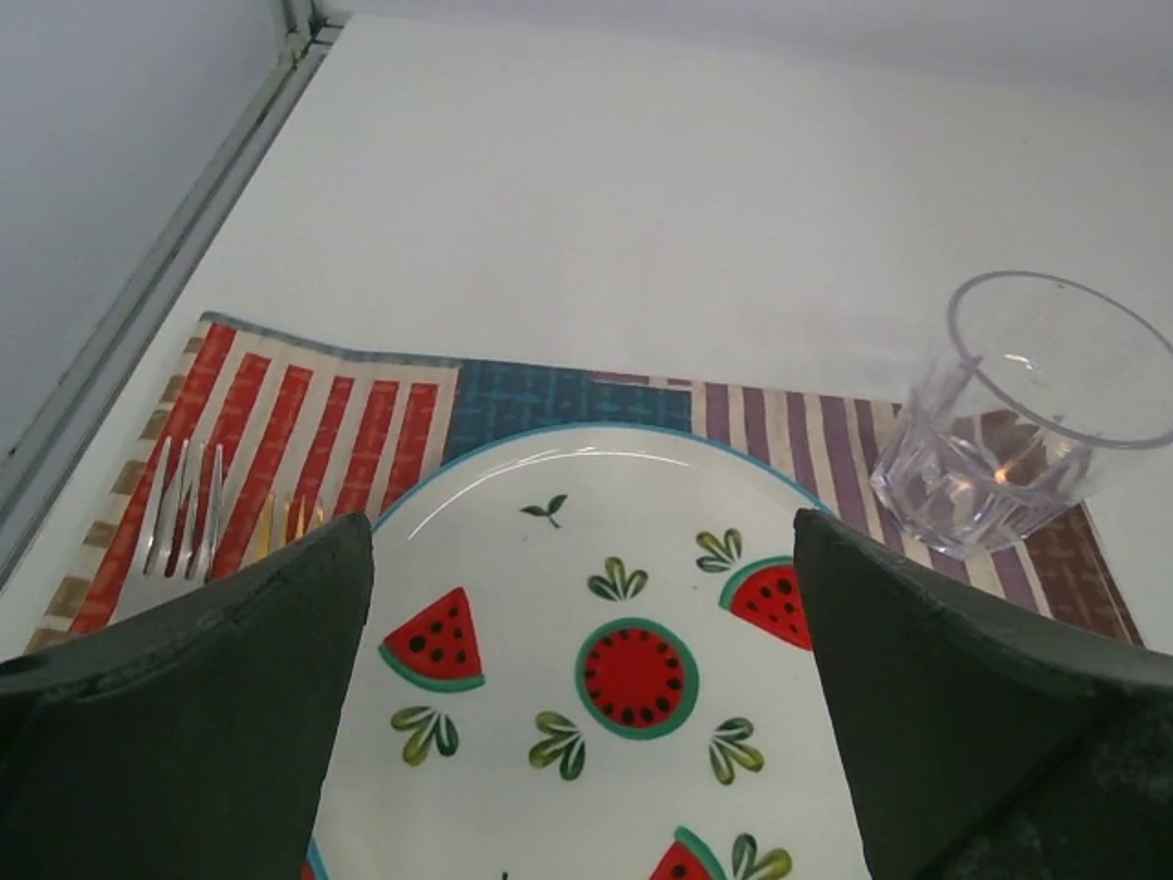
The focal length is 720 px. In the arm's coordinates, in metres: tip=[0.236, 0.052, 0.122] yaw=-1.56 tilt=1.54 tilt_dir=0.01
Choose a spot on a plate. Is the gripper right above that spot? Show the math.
Plate: at (583, 697)
Where the gripper would land: (557, 700)
Gap right in the picture ≈ 0.009 m
Gap up in the picture ≈ 0.001 m
Picture right, in the arm's axes = (cos(yaw), sin(yaw)) = (cos(-1.56), sin(-1.56)) = (0.011, -1.000)
Picture up, in the arm's axes = (-sin(yaw), cos(yaw)) = (1.000, 0.011)
Move = gap right * picture right + gap up * picture up = 0.009 * (0.011, -1.000) + 0.001 * (1.000, 0.011) = (0.001, -0.009) m
Goal = tip + move = (0.236, 0.052) + (0.001, -0.009) = (0.237, 0.043) m
Length of the move = sqrt(0.001^2 + (-0.009)^2) = 0.009 m
Lined up (within 0.02 m)? 0.009 < 0.02, so yes
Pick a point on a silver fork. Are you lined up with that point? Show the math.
Silver fork: at (149, 587)
Where the gripper would land: (557, 700)
Gap right in the picture ≈ -0.143 m
Gap up in the picture ≈ 0.035 m
Picture right, in the arm's axes = (cos(yaw), sin(yaw)) = (cos(-1.56), sin(-1.56)) = (0.011, -1.000)
Picture up, in the arm's axes = (-sin(yaw), cos(yaw)) = (1.000, 0.011)
Move = gap right * picture right + gap up * picture up = -0.143 * (0.011, -1.000) + 0.035 * (1.000, 0.011) = (0.033, 0.143) m
Goal = tip + move = (0.236, 0.052) + (0.033, 0.143) = (0.269, 0.195) m
Length of the move = sqrt(0.033^2 + 0.143^2) = 0.147 m
Lined up (within 0.02 m)? 0.147 >= 0.02, so no
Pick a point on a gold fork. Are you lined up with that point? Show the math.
Gold fork: at (295, 508)
Where the gripper would land: (557, 700)
Gap right in the picture ≈ -0.103 m
Gap up in the picture ≈ 0.072 m
Picture right, in the arm's axes = (cos(yaw), sin(yaw)) = (cos(-1.56), sin(-1.56)) = (0.011, -1.000)
Picture up, in the arm's axes = (-sin(yaw), cos(yaw)) = (1.000, 0.011)
Move = gap right * picture right + gap up * picture up = -0.103 * (0.011, -1.000) + 0.072 * (1.000, 0.011) = (0.071, 0.104) m
Goal = tip + move = (0.236, 0.052) + (0.071, 0.104) = (0.307, 0.156) m
Length of the move = sqrt(0.071^2 + 0.104^2) = 0.126 m
Lined up (within 0.02 m)? 0.126 >= 0.02, so no
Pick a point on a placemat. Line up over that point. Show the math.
Placemat: at (316, 420)
Where the gripper would land: (557, 700)
Gap right in the picture ≈ -0.106 m
Gap up in the picture ≈ 0.116 m
Picture right, in the arm's axes = (cos(yaw), sin(yaw)) = (cos(-1.56), sin(-1.56)) = (0.011, -1.000)
Picture up, in the arm's axes = (-sin(yaw), cos(yaw)) = (1.000, 0.011)
Move = gap right * picture right + gap up * picture up = -0.106 * (0.011, -1.000) + 0.116 * (1.000, 0.011) = (0.115, 0.107) m
Goal = tip + move = (0.236, 0.052) + (0.115, 0.107) = (0.351, 0.159) m
Length of the move = sqrt(0.115^2 + 0.107^2) = 0.157 m
Lined up before moving (within 0.02 m)? 0.157 >= 0.02, so no
